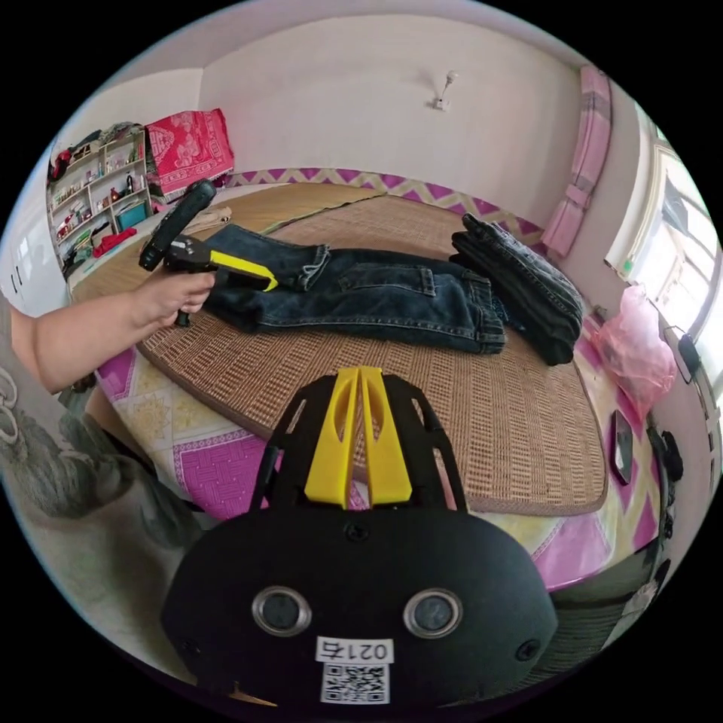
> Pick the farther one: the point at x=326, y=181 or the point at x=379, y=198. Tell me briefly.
The point at x=326, y=181 is farther.
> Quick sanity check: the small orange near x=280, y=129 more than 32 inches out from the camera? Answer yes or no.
I can't spot any small orange.
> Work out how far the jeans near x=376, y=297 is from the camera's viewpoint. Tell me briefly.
Maybe 17 inches.
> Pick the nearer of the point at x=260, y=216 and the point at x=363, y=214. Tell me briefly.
The point at x=260, y=216 is nearer.
